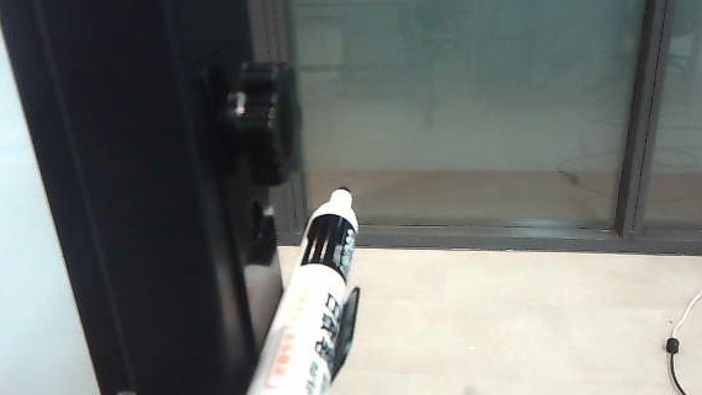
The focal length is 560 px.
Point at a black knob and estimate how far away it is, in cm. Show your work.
Location: (262, 108)
Opposite edges: (259, 63), (270, 184)
Apparent span = √((270 - 259)² + (184 - 63)²) = 121 px
Actual span ≈ 2.0 cm
Distance = focal length · actual span / apparent span = 560 · 2.0 / 121 = 9.3 cm
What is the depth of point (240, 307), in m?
0.101
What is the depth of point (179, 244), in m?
0.088
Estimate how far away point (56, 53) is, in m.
0.078
